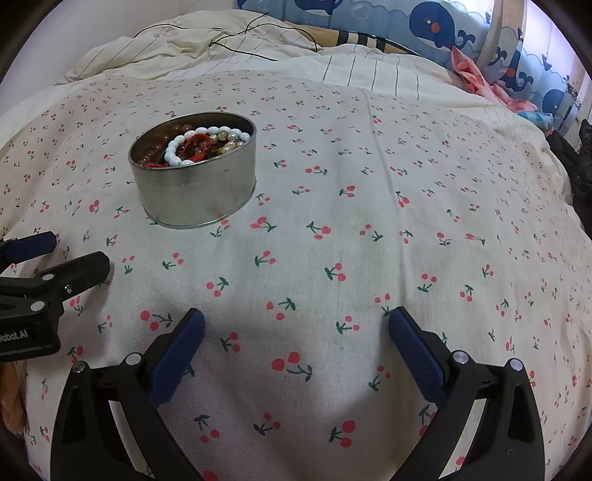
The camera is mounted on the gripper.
Checking the spot at pixel (460, 192) against the spot at pixel (177, 396), the farther from the camera turns out to be the spot at pixel (460, 192).
Along the camera's viewing axis, the spot at pixel (294, 438) is 7.2 cm out.
Looking through the camera, the spot at pixel (343, 148) is about 19.3 cm away.
The depth of the spot at pixel (241, 60) is 41.4 cm.
The spot at pixel (294, 83) sits 31.3 cm from the camera.
The distance between the camera and the spot at pixel (420, 370) comes out to 6.9 cm.
The vector from the spot at pixel (177, 396) to the spot at pixel (294, 438) has a length of 5.6 cm.
